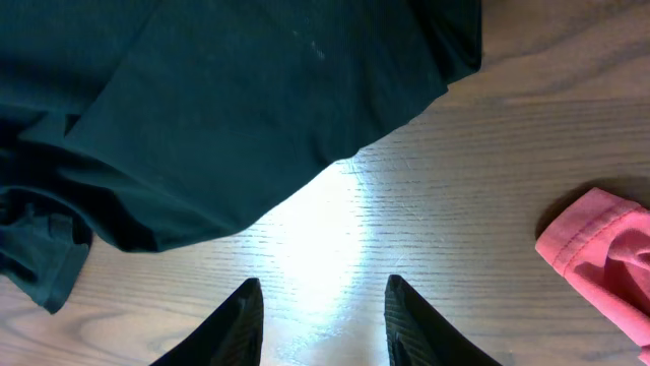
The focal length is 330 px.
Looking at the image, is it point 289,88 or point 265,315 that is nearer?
point 289,88

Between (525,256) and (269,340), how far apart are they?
0.209 metres

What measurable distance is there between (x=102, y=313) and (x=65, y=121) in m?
0.204

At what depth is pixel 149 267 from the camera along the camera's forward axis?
0.896 feet

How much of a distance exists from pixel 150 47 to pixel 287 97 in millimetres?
81

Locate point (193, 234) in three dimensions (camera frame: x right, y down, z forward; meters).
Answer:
(-0.093, 0.038, 0.238)

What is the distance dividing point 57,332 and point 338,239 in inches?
13.58

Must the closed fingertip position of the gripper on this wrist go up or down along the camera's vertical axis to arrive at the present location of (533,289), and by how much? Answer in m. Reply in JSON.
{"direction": "down", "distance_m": 0.033}

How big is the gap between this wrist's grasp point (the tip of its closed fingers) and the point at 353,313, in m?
0.168

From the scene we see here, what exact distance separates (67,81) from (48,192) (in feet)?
0.289

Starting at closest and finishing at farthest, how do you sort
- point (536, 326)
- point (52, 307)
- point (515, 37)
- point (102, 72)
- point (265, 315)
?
point (515, 37)
point (102, 72)
point (536, 326)
point (265, 315)
point (52, 307)

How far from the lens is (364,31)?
153 millimetres

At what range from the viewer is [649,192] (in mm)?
168

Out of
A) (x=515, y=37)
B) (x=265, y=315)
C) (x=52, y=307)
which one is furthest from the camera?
(x=52, y=307)

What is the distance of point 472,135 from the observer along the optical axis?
17.3cm

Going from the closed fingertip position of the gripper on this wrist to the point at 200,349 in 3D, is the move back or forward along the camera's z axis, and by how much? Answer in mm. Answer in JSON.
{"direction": "back", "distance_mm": 37}

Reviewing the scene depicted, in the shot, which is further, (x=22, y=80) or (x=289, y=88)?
(x=22, y=80)

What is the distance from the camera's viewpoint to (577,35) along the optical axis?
5.71 inches

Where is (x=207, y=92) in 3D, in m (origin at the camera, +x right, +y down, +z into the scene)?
(-0.064, -0.050, 0.184)

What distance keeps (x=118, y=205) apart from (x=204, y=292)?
0.315ft

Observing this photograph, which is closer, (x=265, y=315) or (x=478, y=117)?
(x=478, y=117)

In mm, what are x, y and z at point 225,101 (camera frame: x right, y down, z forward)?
(-54, -45, 184)

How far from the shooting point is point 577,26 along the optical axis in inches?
5.66

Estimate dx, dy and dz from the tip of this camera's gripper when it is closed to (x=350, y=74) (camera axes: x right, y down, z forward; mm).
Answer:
(15, -88, 69)

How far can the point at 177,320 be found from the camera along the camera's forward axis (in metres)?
0.297

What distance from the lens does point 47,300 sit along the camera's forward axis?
317mm

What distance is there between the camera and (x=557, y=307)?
8.24 inches
